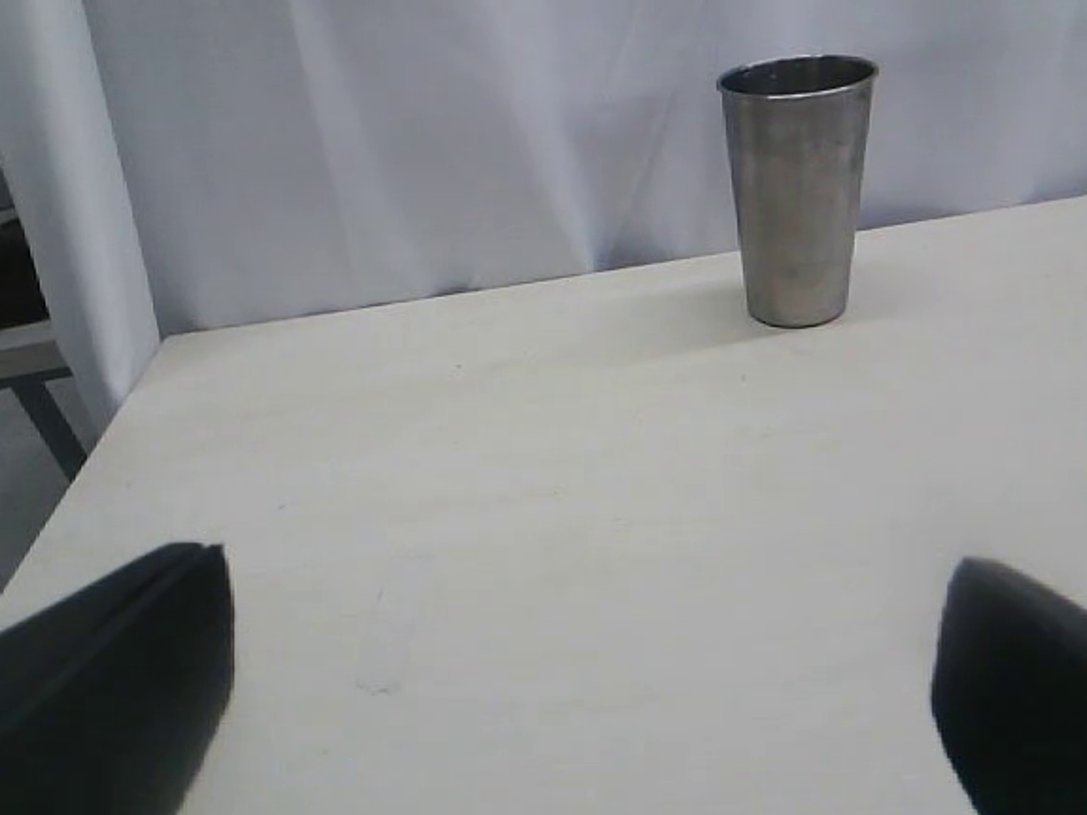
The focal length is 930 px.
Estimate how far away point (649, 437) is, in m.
0.481
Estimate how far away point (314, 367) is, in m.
0.601
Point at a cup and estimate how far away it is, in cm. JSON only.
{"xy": [794, 112], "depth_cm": 48.6}
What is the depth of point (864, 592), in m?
0.367
